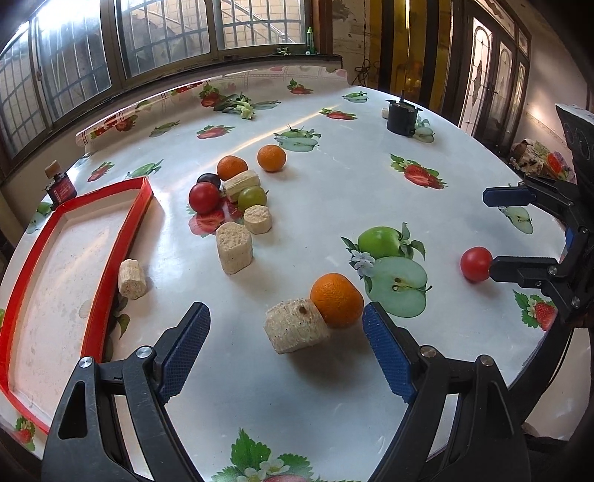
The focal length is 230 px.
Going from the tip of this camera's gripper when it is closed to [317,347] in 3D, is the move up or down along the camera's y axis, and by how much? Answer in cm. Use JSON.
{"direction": "down", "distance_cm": 3.3}

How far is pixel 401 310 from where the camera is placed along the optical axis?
149mm

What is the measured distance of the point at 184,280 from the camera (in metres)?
0.175

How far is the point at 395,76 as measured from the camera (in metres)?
1.042

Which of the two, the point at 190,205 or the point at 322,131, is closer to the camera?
the point at 190,205

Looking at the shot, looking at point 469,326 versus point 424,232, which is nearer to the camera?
point 469,326

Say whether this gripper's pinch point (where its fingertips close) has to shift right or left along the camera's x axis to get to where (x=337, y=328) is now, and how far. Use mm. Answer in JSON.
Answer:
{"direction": "right", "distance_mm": 36}

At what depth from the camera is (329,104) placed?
0.500 metres

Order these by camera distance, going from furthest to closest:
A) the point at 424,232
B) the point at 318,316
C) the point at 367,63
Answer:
the point at 367,63 > the point at 424,232 > the point at 318,316

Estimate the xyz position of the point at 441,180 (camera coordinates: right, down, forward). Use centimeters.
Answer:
(22.2, -9.0, 26.2)

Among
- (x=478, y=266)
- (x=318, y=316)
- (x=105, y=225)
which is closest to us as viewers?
(x=318, y=316)

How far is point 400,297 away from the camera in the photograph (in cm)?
15.6

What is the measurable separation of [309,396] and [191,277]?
128 mm

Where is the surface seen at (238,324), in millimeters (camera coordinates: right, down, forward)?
(-32, 56, 150)

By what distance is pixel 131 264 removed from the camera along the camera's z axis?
16.1 centimetres

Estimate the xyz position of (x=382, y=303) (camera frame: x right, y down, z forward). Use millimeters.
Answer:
(72, 44, 154)

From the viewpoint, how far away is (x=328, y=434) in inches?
3.82

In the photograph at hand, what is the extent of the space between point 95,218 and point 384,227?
36.6 cm

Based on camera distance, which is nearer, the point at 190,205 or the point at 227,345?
the point at 227,345

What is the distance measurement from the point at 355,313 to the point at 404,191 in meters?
0.184

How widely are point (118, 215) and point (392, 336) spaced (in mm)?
312

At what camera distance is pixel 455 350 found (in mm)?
121

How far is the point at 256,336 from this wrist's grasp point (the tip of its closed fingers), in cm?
3.6

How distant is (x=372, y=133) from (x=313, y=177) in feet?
0.656

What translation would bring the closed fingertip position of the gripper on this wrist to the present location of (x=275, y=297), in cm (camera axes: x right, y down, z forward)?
(-0.7, 0.5, 3.2)

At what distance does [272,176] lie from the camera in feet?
0.879

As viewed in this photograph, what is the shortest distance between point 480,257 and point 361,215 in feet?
0.406
